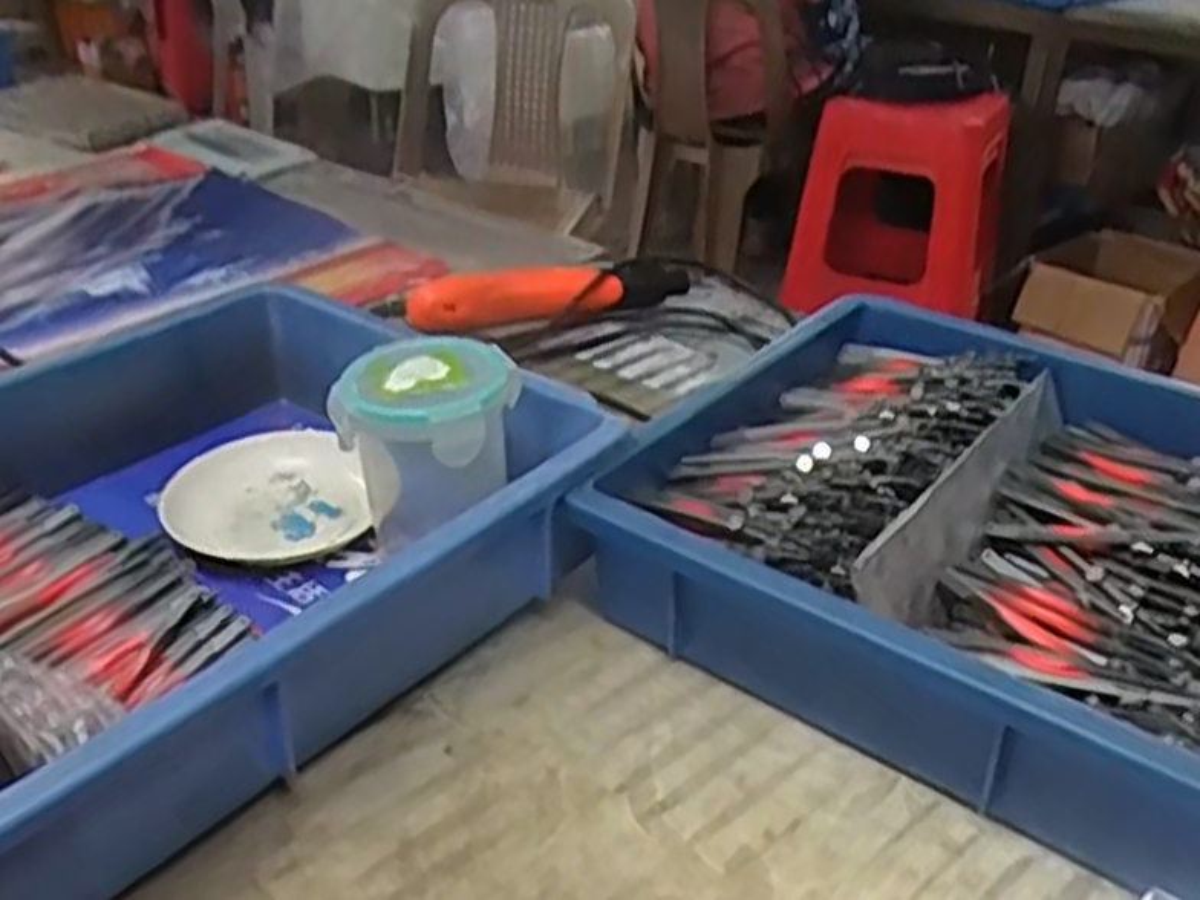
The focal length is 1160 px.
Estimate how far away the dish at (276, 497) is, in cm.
62.1
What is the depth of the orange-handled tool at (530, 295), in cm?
84.7
